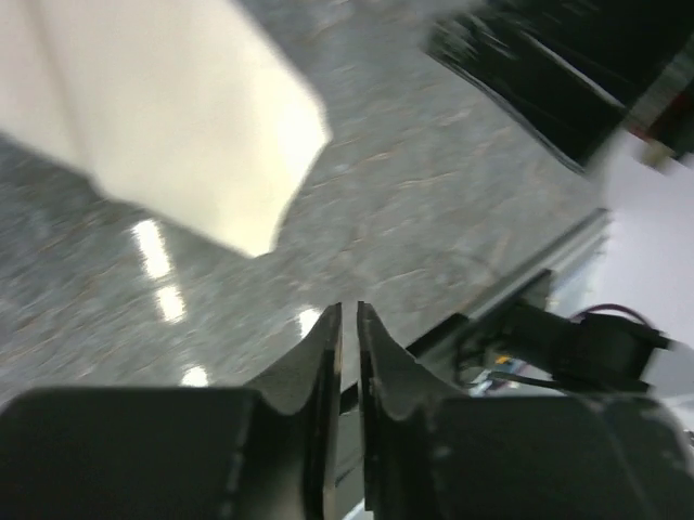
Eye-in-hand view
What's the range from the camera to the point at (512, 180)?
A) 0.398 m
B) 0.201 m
A
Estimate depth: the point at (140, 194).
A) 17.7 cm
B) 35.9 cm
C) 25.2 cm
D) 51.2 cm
A
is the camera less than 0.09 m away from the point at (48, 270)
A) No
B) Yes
A
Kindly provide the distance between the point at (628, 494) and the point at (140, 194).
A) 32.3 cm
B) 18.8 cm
B
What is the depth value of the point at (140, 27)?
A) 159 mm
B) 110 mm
A
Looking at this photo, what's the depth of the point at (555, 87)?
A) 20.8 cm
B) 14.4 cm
B
